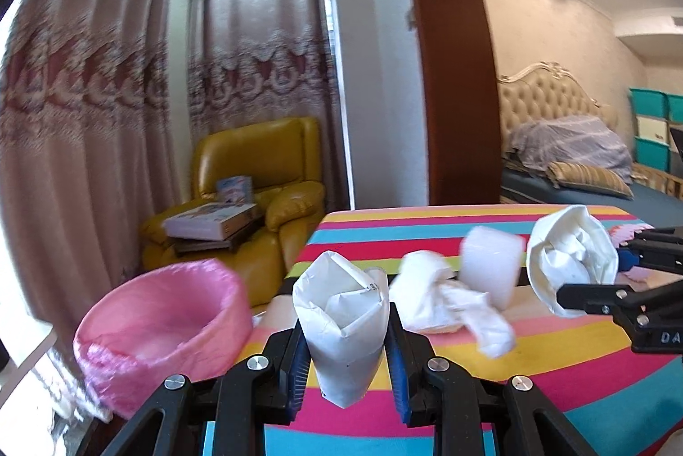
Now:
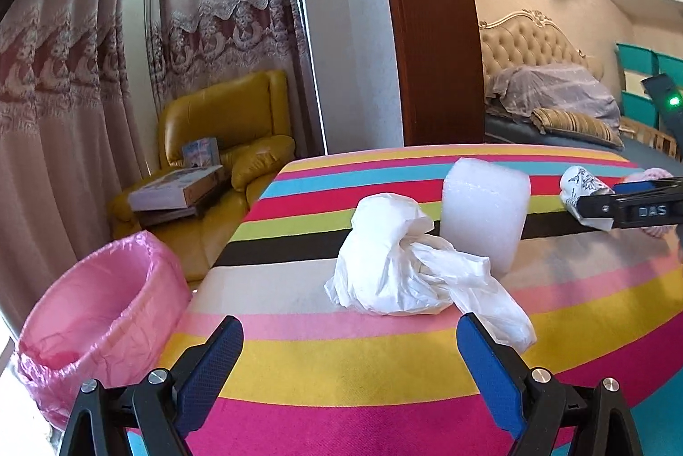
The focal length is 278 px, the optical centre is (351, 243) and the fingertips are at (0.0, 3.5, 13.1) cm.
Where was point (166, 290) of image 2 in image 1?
[241, 309]
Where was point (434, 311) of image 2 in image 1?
[452, 329]
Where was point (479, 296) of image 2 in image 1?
[479, 318]
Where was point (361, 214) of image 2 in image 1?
[406, 265]
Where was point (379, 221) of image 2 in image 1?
[420, 270]
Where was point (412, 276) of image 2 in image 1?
[439, 305]
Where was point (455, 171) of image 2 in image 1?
[470, 237]
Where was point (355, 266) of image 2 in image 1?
[401, 298]
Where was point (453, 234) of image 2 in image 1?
[467, 281]
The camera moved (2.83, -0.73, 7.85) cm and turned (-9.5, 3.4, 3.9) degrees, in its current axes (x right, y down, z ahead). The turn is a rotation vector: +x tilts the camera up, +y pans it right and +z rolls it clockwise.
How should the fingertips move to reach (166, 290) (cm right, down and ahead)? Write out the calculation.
Match in image 1: (241, 309)
Lens distortion: too large to triangulate
Estimated depth ≈ 19.3 cm
Right of the camera ≈ -15.6 cm
Down from the camera ≈ 3.9 cm
Offset = (right, down, depth) - fingertips = (-15.6, 3.9, 19.3) - (0.0, 3.5, 13.1) = (-15.6, 0.4, 6.2) cm
Between the fingers? no
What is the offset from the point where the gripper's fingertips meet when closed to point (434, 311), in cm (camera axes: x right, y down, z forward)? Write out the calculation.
Match in image 1: (452, 329)
Lens distortion: too large to triangulate
Estimated depth ≈ 14.4 cm
Right of the camera ≈ 4.5 cm
Down from the camera ≈ 3.7 cm
Offset = (right, down, depth) - fingertips = (4.5, 3.7, 14.4) - (0.0, 3.5, 13.1) = (4.5, 0.2, 1.3) cm
Between the fingers? maybe
